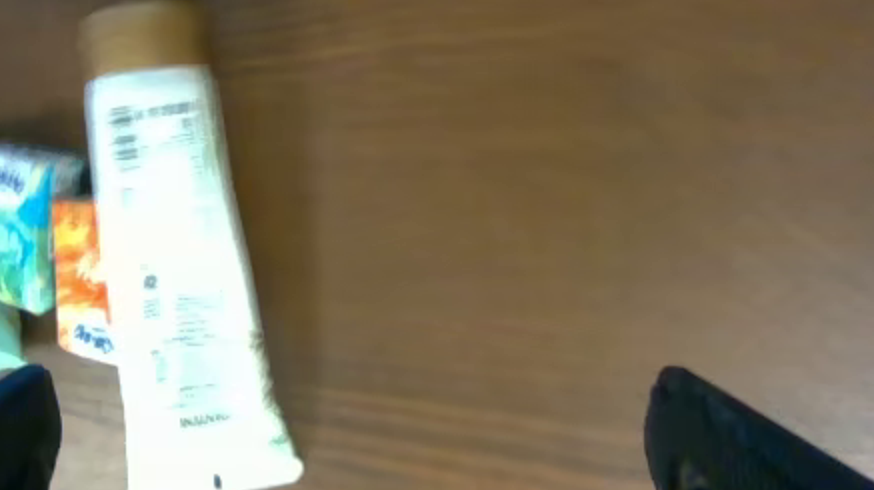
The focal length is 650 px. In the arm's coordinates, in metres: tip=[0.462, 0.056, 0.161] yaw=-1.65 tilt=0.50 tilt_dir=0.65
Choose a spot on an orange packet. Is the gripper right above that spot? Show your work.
Orange packet: pixel (83, 311)
Where the gripper would land: (493, 232)
Gap right in the image ≈ -0.185 m
Gap up in the image ≈ -0.046 m
Image right, in the arm's axes = (cos(yaw), sin(yaw)) = (cos(-1.65), sin(-1.65)) = (-0.079, -0.997)
Image up, in the arm's axes = (-sin(yaw), cos(yaw)) = (0.997, -0.079)
Move = gap right × image right + gap up × image up = -0.185 × (-0.079, -0.997) + (-0.046) × (0.997, -0.079) = (-0.031, 0.188) m
New position = tip + move = (0.462, 0.056) + (-0.031, 0.188) = (0.431, 0.244) m
Distance to move = √((-0.031)² + 0.188²) = 0.191 m
Lined up (within 0.02 m)? 0.191 ≥ 0.02, so no
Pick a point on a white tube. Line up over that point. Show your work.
White tube: pixel (209, 441)
Where the gripper would land: (493, 232)
Gap right in the image ≈ -0.113 m
Gap up in the image ≈ -0.092 m
Image right, in the arm's axes = (cos(yaw), sin(yaw)) = (cos(-1.65), sin(-1.65)) = (-0.079, -0.997)
Image up, in the arm's axes = (-sin(yaw), cos(yaw)) = (0.997, -0.079)
Move = gap right × image right + gap up × image up = -0.113 × (-0.079, -0.997) + (-0.092) × (0.997, -0.079) = (-0.083, 0.120) m
New position = tip + move = (0.462, 0.056) + (-0.083, 0.120) = (0.379, 0.176) m
Distance to move = √((-0.083)² + 0.120²) = 0.146 m
Lined up to begin with (within 0.02 m)? 0.146 ≥ 0.02, so no
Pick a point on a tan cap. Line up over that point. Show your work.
Tan cap: pixel (145, 35)
Where the gripper would land: (493, 232)
Gap right in the image ≈ -0.130 m
Gap up in the image ≈ 0.076 m
Image right, in the arm's axes = (cos(yaw), sin(yaw)) = (cos(-1.65), sin(-1.65)) = (-0.079, -0.997)
Image up, in the arm's axes = (-sin(yaw), cos(yaw)) = (0.997, -0.079)
Move = gap right × image right + gap up × image up = -0.130 × (-0.079, -0.997) + 0.076 × (0.997, -0.079) = (0.086, 0.124) m
New position = tip + move = (0.462, 0.056) + (0.086, 0.124) = (0.548, 0.180) m
Distance to move = √(0.086² + 0.124²) = 0.151 m
Lined up to begin with (within 0.02 m)? 0.151 ≥ 0.02, so no
